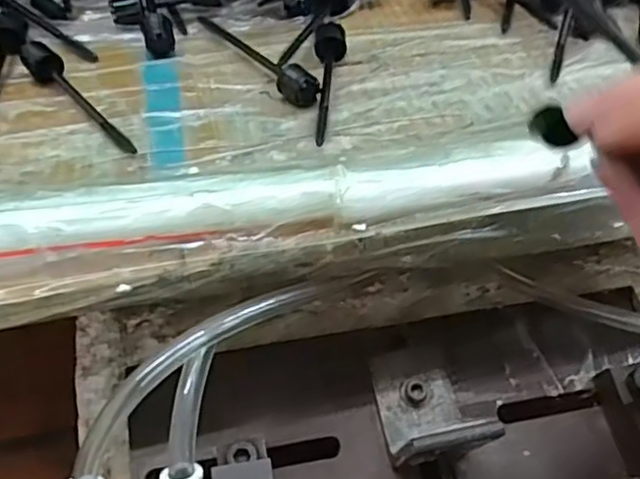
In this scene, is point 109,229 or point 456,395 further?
point 456,395

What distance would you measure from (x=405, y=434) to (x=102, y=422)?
0.129 meters

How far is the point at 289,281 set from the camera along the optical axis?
243 millimetres

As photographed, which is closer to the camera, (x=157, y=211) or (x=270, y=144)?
(x=157, y=211)

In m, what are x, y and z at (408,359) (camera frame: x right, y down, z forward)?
(0.041, 0.055, 0.300)

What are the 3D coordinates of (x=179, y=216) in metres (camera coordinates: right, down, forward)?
(-0.049, -0.008, 0.227)

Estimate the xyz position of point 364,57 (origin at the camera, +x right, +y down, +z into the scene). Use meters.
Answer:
(0.022, -0.091, 0.327)

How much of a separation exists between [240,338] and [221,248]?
97 millimetres

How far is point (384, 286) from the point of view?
332mm

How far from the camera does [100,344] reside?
30.7 centimetres

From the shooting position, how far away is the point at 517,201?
242 mm

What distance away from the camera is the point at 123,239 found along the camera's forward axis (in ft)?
0.740

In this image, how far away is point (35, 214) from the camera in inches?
8.73

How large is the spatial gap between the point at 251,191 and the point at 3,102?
0.143 meters

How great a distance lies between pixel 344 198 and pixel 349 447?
0.116 meters

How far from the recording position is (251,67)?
0.319 metres

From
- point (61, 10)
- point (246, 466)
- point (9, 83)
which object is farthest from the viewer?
point (61, 10)

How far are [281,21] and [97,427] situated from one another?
0.742 feet

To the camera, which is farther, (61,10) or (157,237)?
(61,10)

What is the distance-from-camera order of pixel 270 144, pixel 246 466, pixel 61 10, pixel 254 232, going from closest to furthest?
1. pixel 246 466
2. pixel 254 232
3. pixel 270 144
4. pixel 61 10

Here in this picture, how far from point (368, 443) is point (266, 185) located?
0.126 metres

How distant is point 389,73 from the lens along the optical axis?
31.9 cm

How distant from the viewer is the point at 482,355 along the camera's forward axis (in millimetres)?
307
